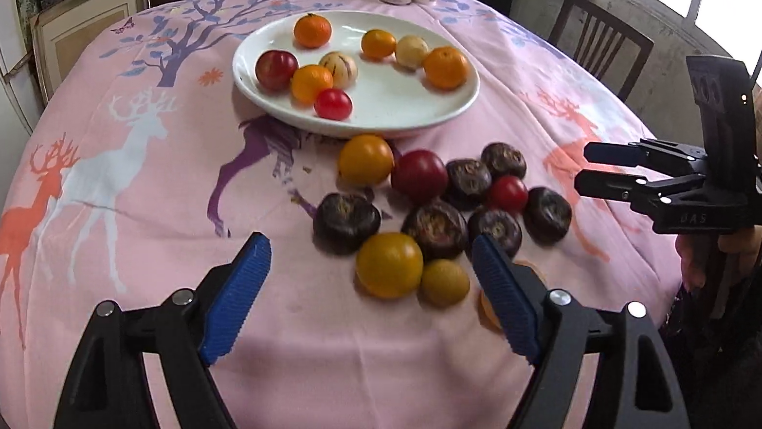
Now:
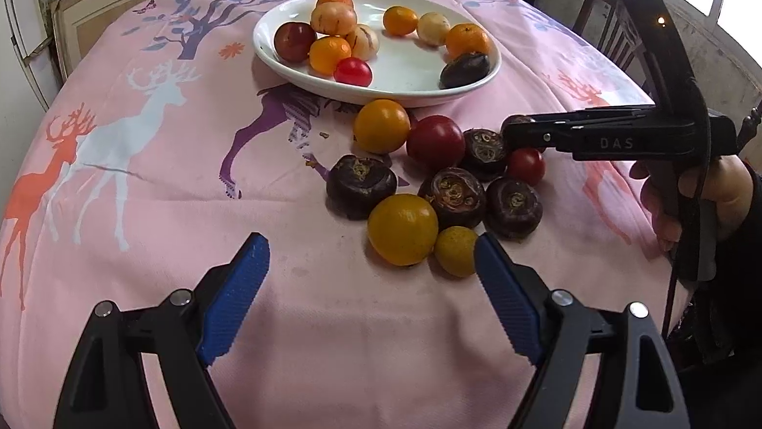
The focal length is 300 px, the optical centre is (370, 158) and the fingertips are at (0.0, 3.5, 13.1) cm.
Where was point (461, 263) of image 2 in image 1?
[446, 293]
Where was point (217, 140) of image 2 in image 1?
[202, 176]
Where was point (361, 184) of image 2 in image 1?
[346, 223]
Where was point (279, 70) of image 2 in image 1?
[260, 104]
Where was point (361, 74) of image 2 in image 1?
[341, 106]
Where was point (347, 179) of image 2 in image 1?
[332, 219]
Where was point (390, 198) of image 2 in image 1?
[374, 236]
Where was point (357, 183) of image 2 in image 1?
[342, 222]
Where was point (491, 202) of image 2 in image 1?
[472, 233]
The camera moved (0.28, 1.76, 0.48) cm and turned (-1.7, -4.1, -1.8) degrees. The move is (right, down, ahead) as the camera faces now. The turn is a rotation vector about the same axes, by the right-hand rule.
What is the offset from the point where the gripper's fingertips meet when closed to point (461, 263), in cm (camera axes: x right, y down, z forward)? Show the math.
In image 1: (446, 293)
Lens distortion: too large to triangulate
Depth by eye: about 14.2 cm
Right of the camera: about 4.6 cm
Down from the camera: about 5.4 cm
Offset = (right, down, depth) - fingertips = (4.6, 5.4, 14.2) - (0.0, 3.5, 13.1) = (4.6, 1.9, 1.1) cm
Between the fingers? no
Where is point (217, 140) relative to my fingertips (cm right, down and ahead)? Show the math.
In image 1: (202, 176)
Lens distortion: too large to triangulate
Depth by eye: about 20.9 cm
Right of the camera: about -11.8 cm
Down from the camera: about -1.3 cm
Offset = (right, down, depth) - fingertips = (-11.8, -1.3, 20.9) - (0.0, 3.5, 13.1) = (-11.8, -4.8, 7.8) cm
Between the fingers? no
